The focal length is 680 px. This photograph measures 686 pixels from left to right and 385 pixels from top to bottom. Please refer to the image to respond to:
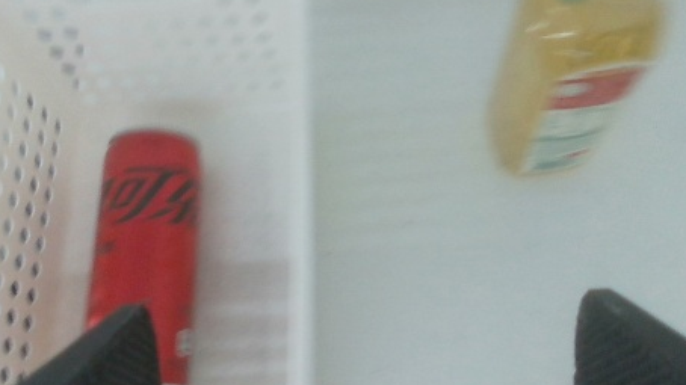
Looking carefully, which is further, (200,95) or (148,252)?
(200,95)

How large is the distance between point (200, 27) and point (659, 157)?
29.1 centimetres

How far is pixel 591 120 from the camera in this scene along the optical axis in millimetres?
345

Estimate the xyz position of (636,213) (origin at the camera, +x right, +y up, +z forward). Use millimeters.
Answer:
(178, -13, 414)

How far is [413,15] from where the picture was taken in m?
0.483

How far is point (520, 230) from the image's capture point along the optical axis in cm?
41.7

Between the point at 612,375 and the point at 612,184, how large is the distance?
1.128 ft

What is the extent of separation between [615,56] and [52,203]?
0.324 metres

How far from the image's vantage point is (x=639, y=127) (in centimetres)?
43.5

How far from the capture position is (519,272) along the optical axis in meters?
0.407

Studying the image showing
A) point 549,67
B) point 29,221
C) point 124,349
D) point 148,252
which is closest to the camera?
point 124,349

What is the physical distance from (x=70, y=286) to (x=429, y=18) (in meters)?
0.294

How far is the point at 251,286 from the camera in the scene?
0.402 meters

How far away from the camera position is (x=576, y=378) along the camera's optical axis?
4.67 inches

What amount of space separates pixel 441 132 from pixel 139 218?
199 millimetres

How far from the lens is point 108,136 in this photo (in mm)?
446

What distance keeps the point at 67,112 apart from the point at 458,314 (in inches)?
10.76

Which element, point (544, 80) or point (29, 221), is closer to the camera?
point (544, 80)

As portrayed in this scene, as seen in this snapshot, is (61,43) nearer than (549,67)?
No

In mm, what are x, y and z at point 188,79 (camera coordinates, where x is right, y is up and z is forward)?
(-98, 72, 433)

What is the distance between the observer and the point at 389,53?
472 mm

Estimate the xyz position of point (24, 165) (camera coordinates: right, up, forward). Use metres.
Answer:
(-0.182, 0.016, 0.395)

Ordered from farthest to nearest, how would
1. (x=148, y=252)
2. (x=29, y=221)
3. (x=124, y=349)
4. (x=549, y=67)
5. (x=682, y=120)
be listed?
(x=682, y=120), (x=29, y=221), (x=148, y=252), (x=549, y=67), (x=124, y=349)
